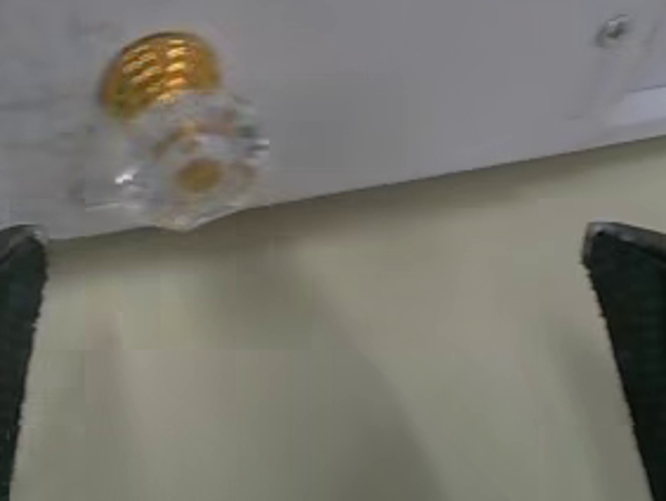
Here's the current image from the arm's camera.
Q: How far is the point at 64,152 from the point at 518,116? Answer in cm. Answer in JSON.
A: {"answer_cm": 6.3}
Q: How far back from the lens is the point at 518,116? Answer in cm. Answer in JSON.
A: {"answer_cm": 13.1}
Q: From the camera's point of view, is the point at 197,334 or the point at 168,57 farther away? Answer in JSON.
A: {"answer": "point at 197,334"}
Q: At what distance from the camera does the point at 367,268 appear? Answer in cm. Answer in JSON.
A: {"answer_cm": 13.6}
